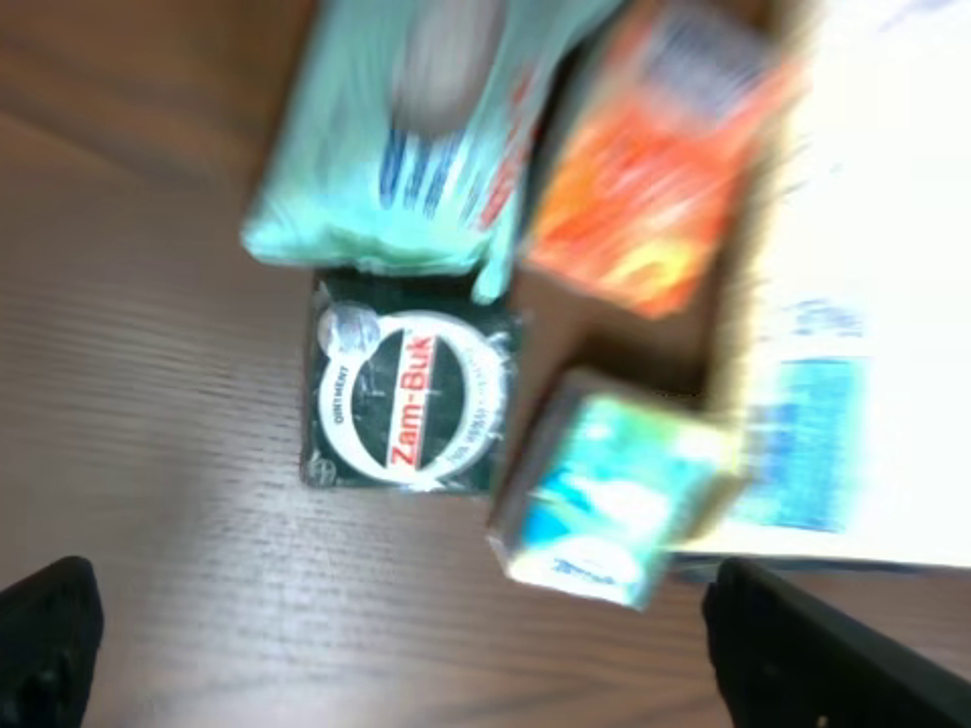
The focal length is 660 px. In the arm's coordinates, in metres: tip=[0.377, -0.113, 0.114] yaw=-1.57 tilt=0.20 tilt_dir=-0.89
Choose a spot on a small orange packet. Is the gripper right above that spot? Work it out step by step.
Small orange packet: pixel (678, 89)
Spot straight below the gripper: (339, 365)
Error right in the image ≈ 0.088 m
Error up in the image ≈ 0.076 m
Image right, in the arm's axes = (cos(yaw), sin(yaw)) = (cos(-1.57), sin(-1.57)) = (0.001, -1.000)
Image up, in the arm's axes = (-sin(yaw), cos(yaw)) = (1.000, 0.001)
Move = error right · image right + error up · image up = 0.088 · (0.001, -1.000) + 0.076 · (1.000, 0.001) = (0.076, -0.088) m
Goal = tip + move = (0.377, -0.113) + (0.076, -0.088) = (0.453, -0.201) m
Length of the move = √(0.076² + (-0.088)²) = 0.116 m
Lined up (within 0.02 m)? 0.116 ≥ 0.02, so no
